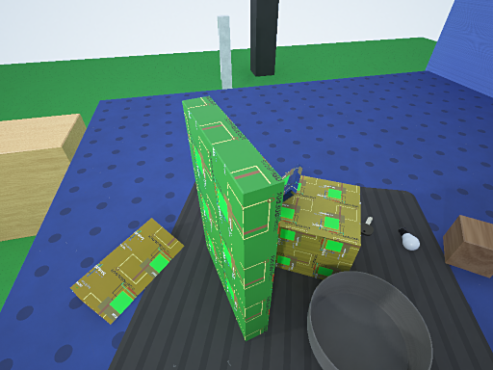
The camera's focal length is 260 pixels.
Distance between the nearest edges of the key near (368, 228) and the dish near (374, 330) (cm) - 10.7cm
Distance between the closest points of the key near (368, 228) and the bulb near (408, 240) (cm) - 3.4cm
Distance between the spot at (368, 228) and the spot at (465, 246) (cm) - 11.8cm
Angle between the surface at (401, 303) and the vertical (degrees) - 3 deg
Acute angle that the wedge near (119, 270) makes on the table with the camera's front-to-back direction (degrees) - 31 deg
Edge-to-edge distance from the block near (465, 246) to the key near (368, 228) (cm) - 9.7cm
